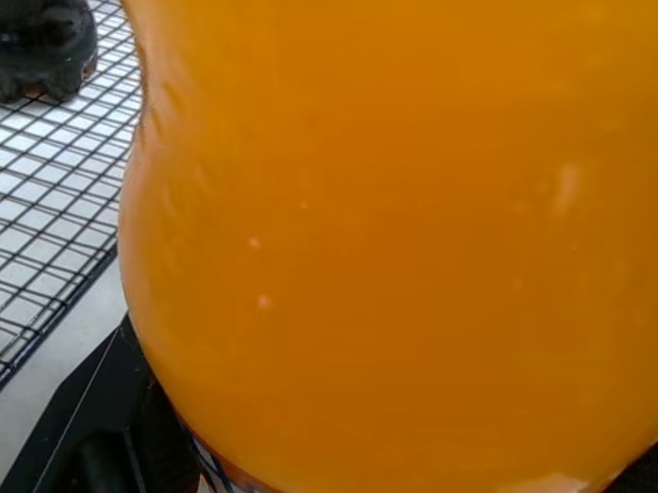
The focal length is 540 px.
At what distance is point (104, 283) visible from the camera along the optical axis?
185 millimetres

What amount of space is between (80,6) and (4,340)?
0.16 meters

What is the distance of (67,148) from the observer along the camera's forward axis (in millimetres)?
236

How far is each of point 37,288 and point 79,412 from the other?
0.14 metres

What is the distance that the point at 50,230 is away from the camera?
200mm

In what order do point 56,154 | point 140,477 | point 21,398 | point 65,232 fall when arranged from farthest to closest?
point 56,154 → point 65,232 → point 21,398 → point 140,477

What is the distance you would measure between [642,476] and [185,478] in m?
0.06

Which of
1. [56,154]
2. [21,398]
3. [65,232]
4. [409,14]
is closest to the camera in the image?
[409,14]

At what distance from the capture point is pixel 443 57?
4.3cm

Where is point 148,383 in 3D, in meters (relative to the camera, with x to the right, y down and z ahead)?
(-0.022, 0.017, 0.066)

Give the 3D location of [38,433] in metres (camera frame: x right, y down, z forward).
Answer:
(-0.033, 0.021, 0.062)

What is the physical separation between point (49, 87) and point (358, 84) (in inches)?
9.61

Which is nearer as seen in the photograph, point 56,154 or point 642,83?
point 642,83

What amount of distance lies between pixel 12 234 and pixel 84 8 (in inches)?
4.51

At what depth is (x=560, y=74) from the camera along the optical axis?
0.04 meters

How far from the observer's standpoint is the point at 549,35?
1.68 inches

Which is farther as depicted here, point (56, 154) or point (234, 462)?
point (56, 154)

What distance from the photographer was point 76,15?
23.6cm

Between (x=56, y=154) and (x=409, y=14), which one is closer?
(x=409, y=14)

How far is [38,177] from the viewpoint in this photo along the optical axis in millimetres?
220

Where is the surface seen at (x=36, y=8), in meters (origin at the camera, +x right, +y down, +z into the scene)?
(-0.121, -0.098, 0.217)

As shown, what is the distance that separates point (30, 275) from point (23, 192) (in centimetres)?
4.7

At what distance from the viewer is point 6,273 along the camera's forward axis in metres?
0.18
